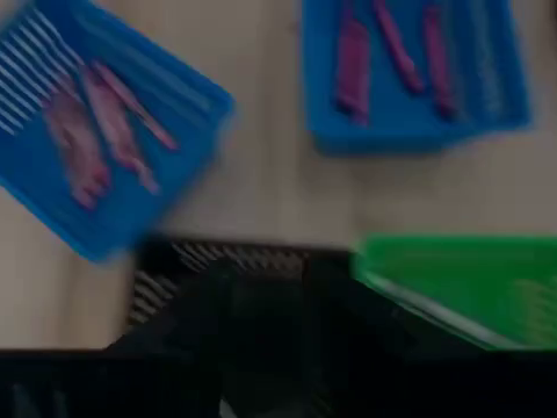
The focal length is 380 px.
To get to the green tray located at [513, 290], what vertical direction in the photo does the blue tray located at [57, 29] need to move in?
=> Down.
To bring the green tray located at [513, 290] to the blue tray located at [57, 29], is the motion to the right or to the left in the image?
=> Left.
